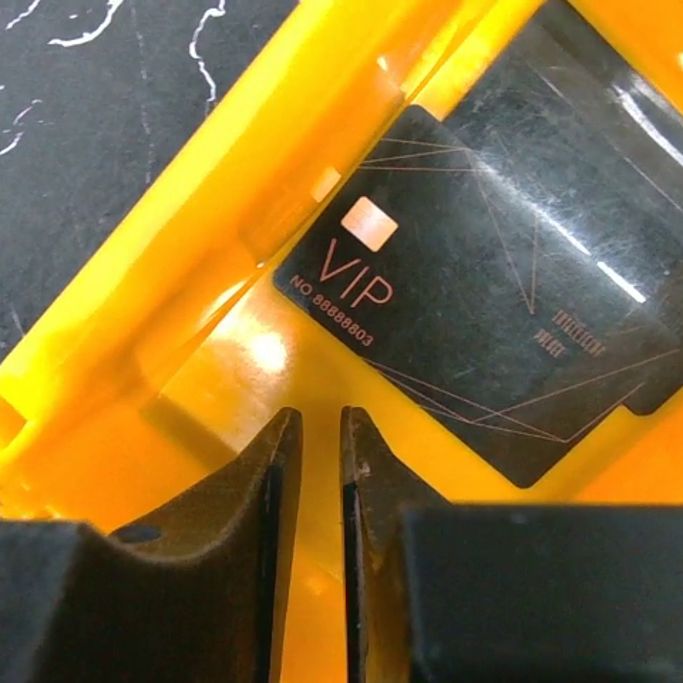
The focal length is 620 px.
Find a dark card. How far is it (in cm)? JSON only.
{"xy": [542, 255], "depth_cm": 14.4}
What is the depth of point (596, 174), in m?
0.14
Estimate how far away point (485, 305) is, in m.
0.15
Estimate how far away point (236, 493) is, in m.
0.09
